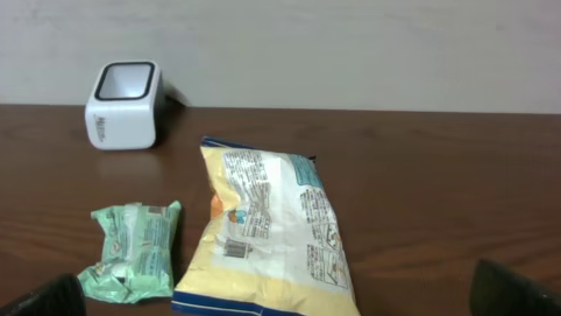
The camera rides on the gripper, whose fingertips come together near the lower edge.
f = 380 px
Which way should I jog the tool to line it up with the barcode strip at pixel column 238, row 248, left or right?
Hmm, left.
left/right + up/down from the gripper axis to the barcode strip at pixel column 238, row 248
It's 23 mm left and 93 mm down.
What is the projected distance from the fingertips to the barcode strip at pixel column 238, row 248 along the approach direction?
145 mm from the fingertips.
